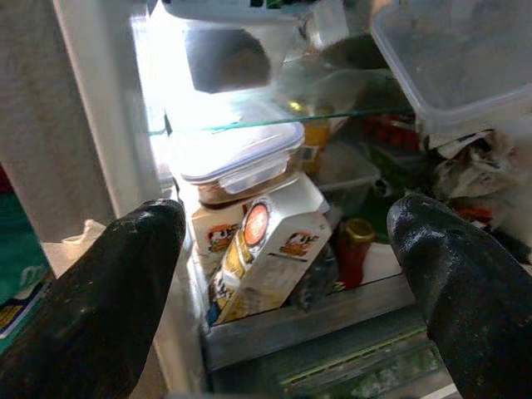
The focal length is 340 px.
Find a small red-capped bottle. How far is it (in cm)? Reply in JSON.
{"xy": [356, 249], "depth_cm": 41.7}
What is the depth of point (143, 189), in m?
0.116
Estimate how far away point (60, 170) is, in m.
0.098
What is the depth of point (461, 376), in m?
0.067
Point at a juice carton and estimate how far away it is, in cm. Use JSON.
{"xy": [267, 249], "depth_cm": 35.2}
